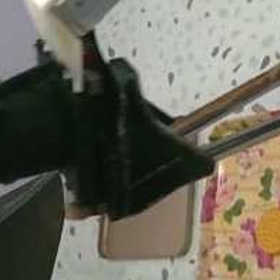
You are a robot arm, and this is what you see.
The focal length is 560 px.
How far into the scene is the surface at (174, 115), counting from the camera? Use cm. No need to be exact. around 78 cm
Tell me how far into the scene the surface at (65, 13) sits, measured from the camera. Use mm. around 283 mm
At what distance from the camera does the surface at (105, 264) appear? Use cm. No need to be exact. around 82 cm
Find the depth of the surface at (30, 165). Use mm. around 321 mm
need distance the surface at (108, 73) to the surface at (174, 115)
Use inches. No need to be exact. around 19 in
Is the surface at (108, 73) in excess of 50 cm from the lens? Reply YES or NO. NO
